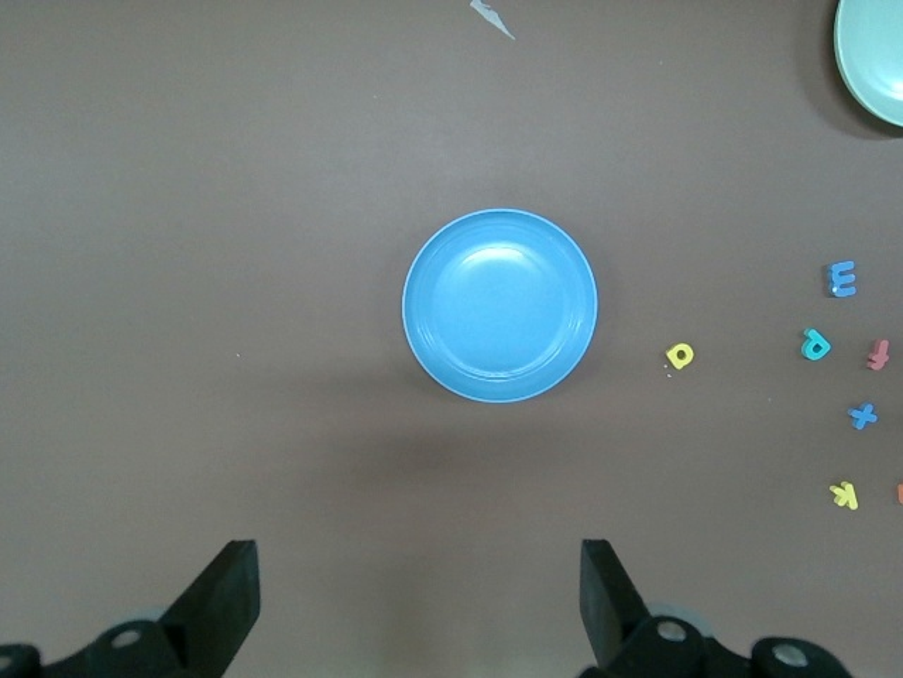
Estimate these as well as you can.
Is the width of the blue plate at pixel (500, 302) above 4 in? yes
